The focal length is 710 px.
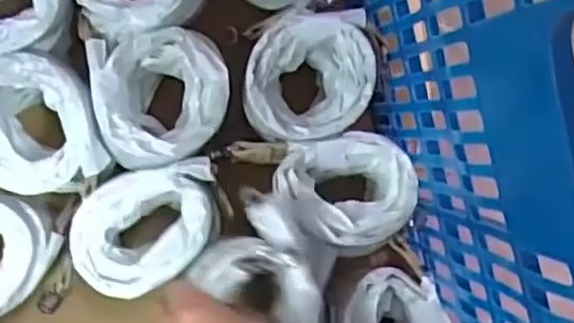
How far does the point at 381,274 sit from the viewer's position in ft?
1.82

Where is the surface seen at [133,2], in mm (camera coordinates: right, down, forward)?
(-109, -113, 503)

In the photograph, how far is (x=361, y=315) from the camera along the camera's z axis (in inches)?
21.49

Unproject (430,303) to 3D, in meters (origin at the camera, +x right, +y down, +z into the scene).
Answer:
(0.113, 0.112, 0.559)

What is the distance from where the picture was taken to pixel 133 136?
0.50 m

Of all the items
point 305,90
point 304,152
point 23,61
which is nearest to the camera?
point 23,61

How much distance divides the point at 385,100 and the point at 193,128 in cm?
16.2

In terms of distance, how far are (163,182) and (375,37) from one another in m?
0.19

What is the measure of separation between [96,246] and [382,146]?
0.23 meters

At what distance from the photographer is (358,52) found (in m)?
0.52

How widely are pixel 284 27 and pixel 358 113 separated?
84 millimetres

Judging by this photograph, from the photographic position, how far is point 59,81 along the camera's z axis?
1.607 feet

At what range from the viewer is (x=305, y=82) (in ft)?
1.93

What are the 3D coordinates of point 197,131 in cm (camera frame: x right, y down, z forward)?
(-6.4, -2.2, 50.5)

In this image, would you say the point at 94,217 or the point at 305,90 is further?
the point at 305,90

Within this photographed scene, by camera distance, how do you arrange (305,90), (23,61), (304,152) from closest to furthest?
1. (23,61)
2. (304,152)
3. (305,90)

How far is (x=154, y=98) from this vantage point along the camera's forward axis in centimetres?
58.1

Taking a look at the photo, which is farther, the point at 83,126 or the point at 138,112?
the point at 138,112

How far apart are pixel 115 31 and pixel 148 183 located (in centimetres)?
11.2

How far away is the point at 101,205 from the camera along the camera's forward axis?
511mm

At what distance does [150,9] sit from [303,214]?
0.607 feet

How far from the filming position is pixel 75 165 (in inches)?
20.00
